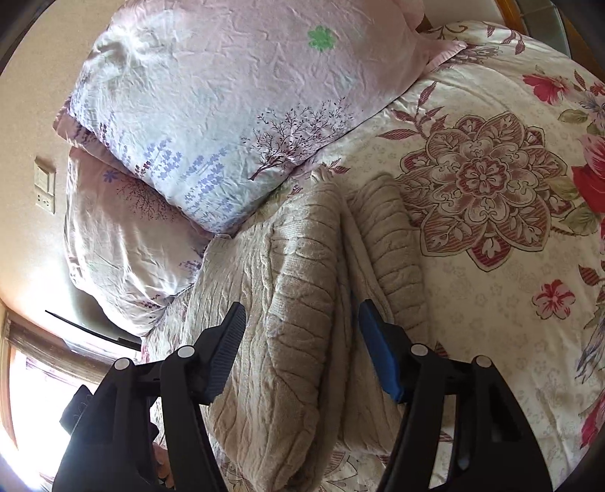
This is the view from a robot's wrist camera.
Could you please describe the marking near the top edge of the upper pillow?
It is a green clover-shaped marking.
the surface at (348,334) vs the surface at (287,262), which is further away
the surface at (287,262)
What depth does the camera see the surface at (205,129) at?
19.6 cm
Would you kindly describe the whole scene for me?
The view shows a bed with a patterned sheet, two pale printed pillows and a knitted item lying on top. Black gripper fingers reach in from the bottom of the picture. A wall and a bright window can be seen on the left.
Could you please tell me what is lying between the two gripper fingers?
It is a beige knitted garment that looks like a sweater.
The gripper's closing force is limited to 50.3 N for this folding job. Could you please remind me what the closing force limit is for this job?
The closing force limit is 50.3 N.
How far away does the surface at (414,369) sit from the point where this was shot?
7.0 cm
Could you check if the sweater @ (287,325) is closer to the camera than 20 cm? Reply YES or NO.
YES
